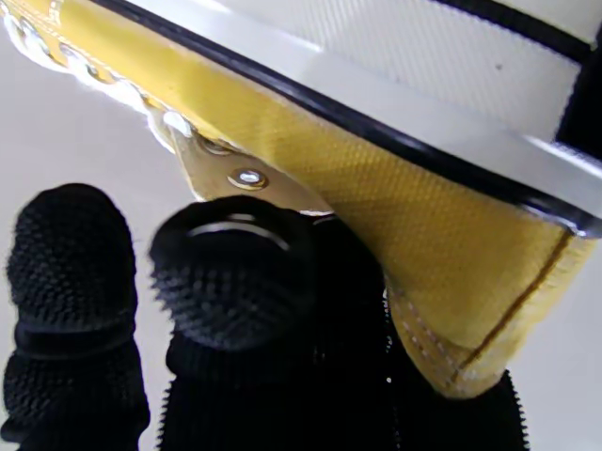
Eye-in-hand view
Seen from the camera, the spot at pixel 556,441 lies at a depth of 49.0 cm.
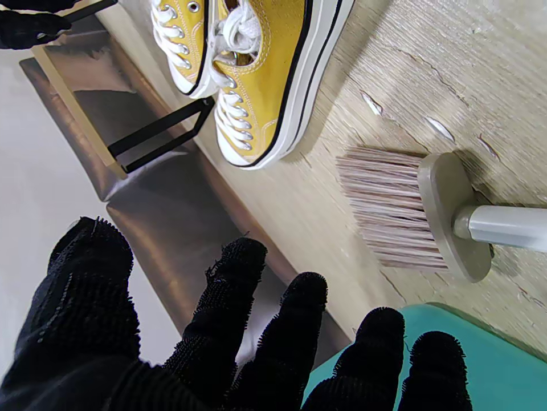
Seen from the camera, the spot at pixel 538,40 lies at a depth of 11.5 cm.
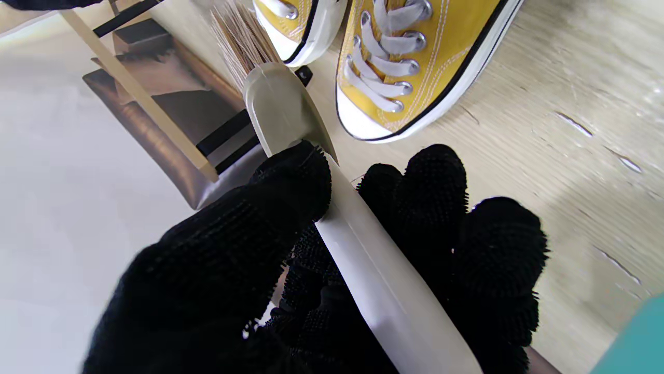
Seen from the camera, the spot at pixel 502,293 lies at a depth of 7.4 cm.
